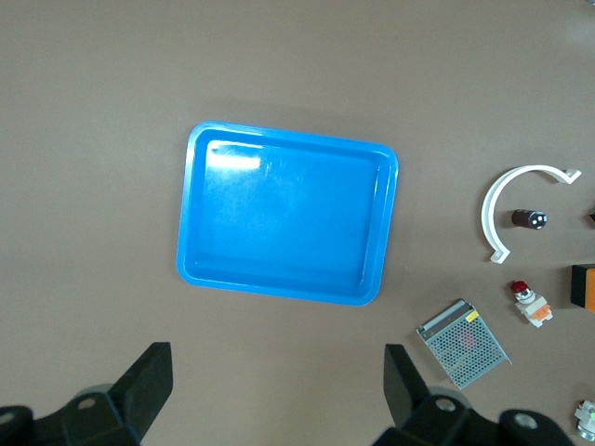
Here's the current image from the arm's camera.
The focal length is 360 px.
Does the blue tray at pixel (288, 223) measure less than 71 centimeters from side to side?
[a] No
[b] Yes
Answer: b
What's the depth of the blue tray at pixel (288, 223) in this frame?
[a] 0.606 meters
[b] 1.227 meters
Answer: a
